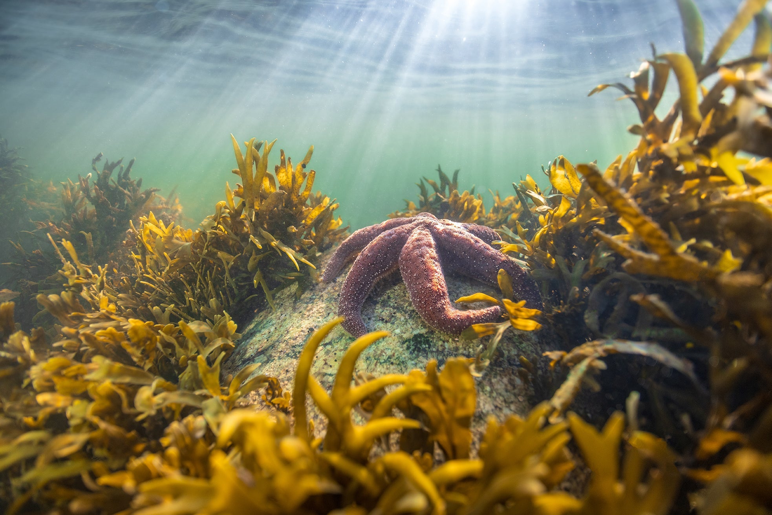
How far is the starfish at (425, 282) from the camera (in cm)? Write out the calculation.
Edge pixels: (342, 326), (525, 270)
Actual size ~ 13.7 cm
Apparent size = sqrt((525 - 342)**2 + (326 - 270)**2) = 191 px
Focal length ~ 340 px
Depth = focal length * actual size / apparent size = 340 * 13.7 / 191 = 24.4 cm
